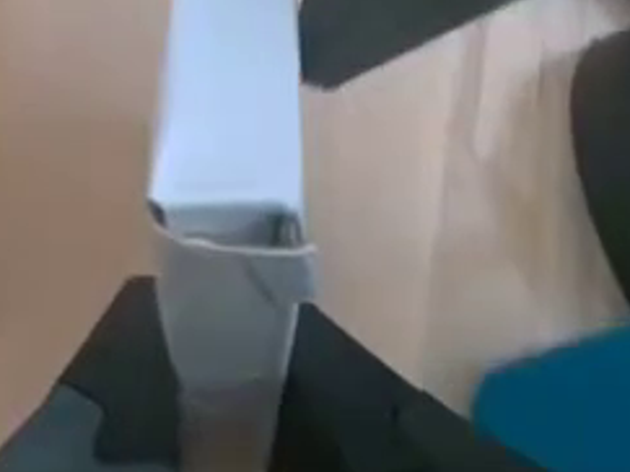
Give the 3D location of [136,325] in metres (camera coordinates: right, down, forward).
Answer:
(-0.019, 0.010, 0.089)

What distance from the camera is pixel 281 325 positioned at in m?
0.07

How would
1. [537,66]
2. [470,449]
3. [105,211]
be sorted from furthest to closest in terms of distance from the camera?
[537,66], [105,211], [470,449]

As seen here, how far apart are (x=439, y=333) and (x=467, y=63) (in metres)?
0.09

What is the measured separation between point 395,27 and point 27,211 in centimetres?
8.5

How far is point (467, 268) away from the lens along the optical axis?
0.804ft

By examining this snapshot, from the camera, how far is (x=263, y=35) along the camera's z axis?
8.0cm

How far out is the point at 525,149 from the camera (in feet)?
0.93

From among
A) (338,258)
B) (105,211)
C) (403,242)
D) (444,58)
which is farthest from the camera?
(444,58)

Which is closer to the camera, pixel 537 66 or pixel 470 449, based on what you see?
pixel 470 449

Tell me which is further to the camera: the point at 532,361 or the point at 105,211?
the point at 532,361

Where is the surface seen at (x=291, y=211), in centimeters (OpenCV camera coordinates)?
(-0.2, -0.2, 6.8)

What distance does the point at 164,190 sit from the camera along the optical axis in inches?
2.63

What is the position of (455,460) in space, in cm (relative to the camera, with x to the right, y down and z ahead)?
(1.0, 1.7, 7.0)

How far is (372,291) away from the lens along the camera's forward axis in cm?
21.3

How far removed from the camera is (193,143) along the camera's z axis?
0.230ft

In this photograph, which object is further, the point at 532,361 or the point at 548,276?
the point at 548,276

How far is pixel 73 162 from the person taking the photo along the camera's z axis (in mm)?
158

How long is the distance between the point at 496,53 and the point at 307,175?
0.10 metres

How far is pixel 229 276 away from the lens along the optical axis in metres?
0.07

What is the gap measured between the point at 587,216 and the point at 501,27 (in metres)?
0.07

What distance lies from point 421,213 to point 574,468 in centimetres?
7.1

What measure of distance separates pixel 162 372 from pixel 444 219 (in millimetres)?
172
